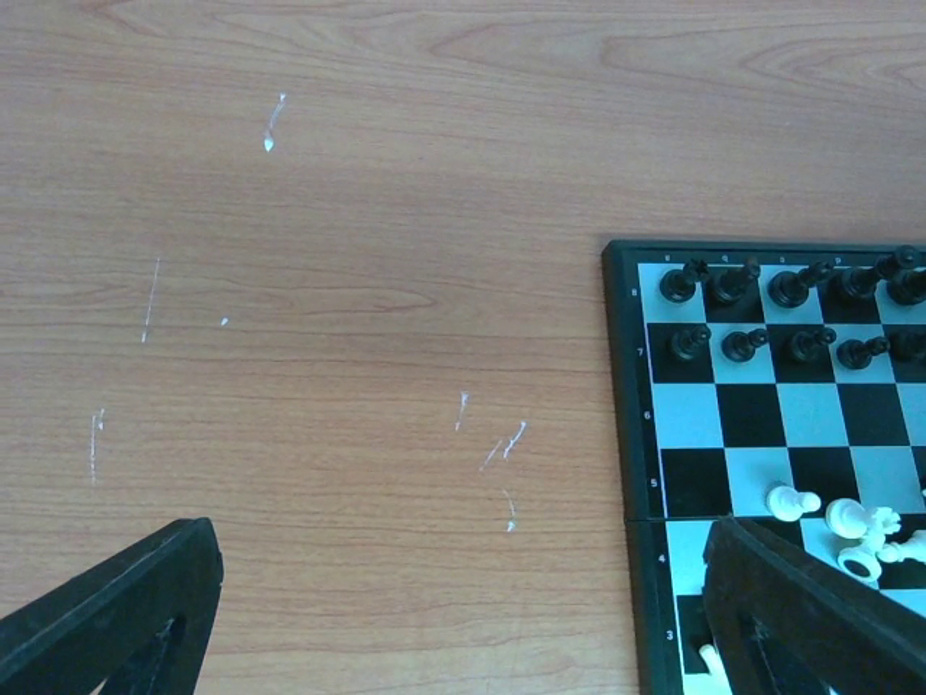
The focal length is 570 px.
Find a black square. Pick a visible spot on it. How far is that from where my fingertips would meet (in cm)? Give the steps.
Where the fingertips would meet: at (462, 554), depth ≈ 9.5 cm
Black square: at (750, 411), depth ≈ 27.5 cm
Forward = object depth - fingertip depth = 27.5 - 9.5 = 18.0 cm
Right of the fingertips ≈ 14.2 cm
Down from the fingertips ≈ -0.4 cm
Straight-line distance = √(forward² + right² + down²) = √(18.0² + 14.2² + (-0.4)²) = 22.9 cm
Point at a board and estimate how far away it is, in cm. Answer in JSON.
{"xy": [715, 430], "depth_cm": 27.2}
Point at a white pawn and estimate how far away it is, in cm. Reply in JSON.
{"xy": [786, 503], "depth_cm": 25.5}
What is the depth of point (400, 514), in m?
0.268
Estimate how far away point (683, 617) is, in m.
0.247
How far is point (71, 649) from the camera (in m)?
0.062
